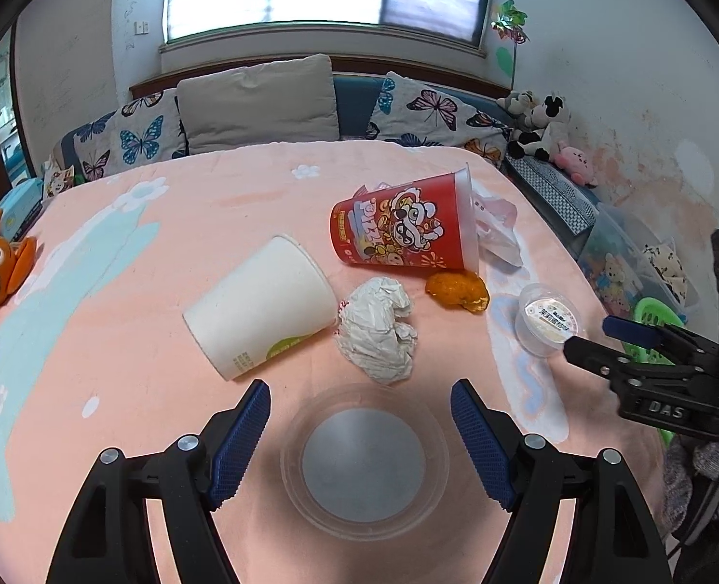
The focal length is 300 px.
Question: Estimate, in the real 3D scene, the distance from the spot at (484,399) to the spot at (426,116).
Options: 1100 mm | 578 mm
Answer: 1100 mm

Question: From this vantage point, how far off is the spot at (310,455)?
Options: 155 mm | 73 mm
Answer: 155 mm

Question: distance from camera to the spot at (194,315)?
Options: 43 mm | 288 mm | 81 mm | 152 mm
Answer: 152 mm

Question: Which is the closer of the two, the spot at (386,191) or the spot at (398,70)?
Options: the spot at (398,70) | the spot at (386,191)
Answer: the spot at (386,191)

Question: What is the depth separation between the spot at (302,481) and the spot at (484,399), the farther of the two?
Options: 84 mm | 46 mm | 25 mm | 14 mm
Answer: 46 mm

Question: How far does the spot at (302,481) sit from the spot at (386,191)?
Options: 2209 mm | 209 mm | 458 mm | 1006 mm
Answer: 209 mm

